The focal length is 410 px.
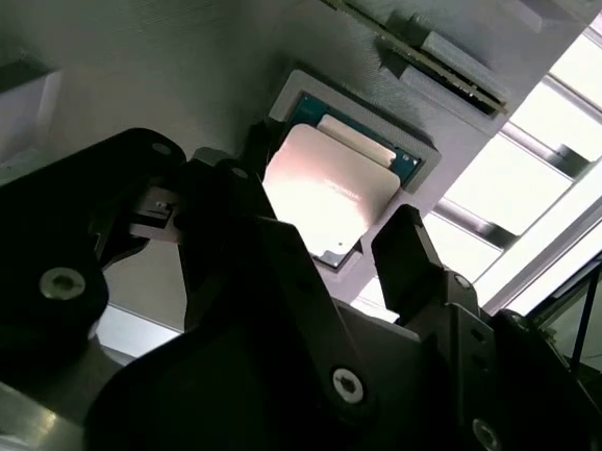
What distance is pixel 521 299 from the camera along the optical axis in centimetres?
19.5

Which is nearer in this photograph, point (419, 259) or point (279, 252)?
point (279, 252)

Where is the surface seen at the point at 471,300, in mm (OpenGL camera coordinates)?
(48, -21, -118)

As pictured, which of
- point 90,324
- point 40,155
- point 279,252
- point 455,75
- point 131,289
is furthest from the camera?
point 131,289

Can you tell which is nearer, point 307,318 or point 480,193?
point 307,318

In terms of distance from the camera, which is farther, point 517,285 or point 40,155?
point 517,285

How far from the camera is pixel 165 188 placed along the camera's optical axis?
0.335ft

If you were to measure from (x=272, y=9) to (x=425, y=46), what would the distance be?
4.8 centimetres

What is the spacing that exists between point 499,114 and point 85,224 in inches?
4.32

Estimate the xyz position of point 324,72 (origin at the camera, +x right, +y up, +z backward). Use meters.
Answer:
(0.008, 0.050, -0.134)

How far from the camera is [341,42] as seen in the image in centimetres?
12.9

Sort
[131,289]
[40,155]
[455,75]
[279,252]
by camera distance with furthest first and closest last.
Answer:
1. [131,289]
2. [40,155]
3. [455,75]
4. [279,252]

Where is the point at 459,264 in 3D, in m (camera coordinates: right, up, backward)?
(0.071, -0.017, -0.186)

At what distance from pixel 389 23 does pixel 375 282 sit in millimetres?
111

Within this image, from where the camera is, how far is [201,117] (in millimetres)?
143

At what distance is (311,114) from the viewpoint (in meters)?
0.132

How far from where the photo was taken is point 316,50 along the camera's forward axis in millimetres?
131

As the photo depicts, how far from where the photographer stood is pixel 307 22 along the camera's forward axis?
12.6cm

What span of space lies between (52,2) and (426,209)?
0.480 feet

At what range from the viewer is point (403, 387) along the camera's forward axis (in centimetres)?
7.9

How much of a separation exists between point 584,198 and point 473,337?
0.364ft

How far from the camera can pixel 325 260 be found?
0.163m
